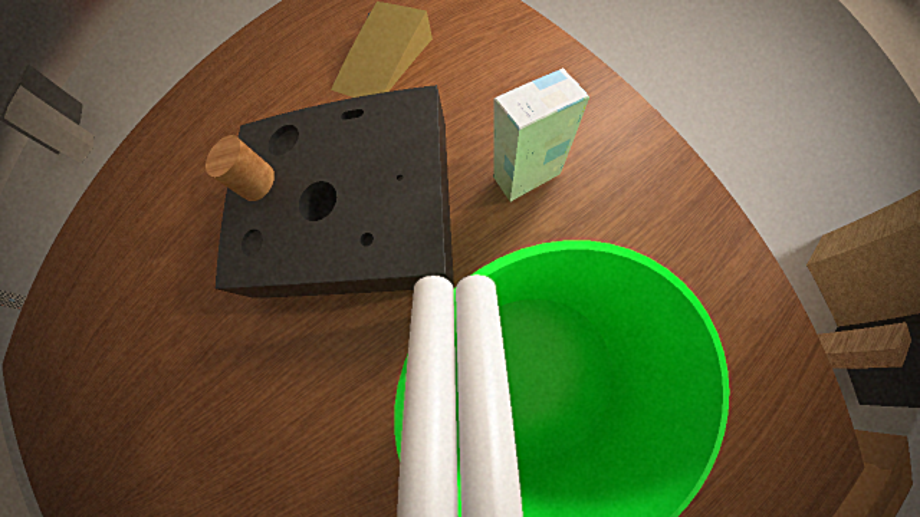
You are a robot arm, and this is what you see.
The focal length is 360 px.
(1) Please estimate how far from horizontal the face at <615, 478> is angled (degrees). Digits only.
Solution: 89
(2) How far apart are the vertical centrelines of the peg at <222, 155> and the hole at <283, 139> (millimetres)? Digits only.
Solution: 39
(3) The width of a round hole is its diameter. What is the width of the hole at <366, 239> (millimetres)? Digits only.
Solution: 9
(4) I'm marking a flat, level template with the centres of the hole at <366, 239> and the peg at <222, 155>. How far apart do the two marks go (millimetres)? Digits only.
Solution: 109
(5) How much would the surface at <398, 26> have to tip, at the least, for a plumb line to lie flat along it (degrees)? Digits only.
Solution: 68
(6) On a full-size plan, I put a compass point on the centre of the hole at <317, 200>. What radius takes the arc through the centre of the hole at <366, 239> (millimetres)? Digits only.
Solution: 49
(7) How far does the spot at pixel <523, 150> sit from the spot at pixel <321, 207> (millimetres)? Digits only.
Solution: 158
